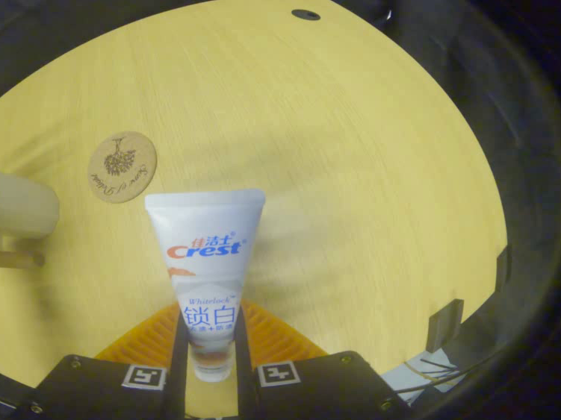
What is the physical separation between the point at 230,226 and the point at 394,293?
0.802 ft

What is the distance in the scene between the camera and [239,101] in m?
0.27

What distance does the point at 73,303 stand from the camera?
7.55 inches

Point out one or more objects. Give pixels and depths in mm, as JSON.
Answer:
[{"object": "round wooden coaster", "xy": [122, 167], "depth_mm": 232}, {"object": "white toothpaste tube", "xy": [208, 256], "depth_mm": 81}, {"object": "beige cup", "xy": [15, 208], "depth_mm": 134}]

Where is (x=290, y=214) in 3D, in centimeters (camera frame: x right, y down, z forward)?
(1.0, 0.5, 24.7)

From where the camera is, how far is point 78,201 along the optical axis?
218 millimetres

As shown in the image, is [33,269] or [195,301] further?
[33,269]

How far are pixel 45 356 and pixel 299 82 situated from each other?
571mm

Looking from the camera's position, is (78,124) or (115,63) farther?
(115,63)

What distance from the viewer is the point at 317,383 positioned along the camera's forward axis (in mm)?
62

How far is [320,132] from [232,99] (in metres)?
0.11

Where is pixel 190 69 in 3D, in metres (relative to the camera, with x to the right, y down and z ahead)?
(-0.105, -0.228, 0.278)

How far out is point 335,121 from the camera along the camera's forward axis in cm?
27.6

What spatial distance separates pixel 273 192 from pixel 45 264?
11.90 inches

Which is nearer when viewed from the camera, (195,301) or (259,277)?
(195,301)

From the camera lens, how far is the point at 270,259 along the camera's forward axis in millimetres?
235

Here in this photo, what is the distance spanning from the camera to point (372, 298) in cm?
24.0

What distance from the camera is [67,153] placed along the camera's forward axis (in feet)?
0.75
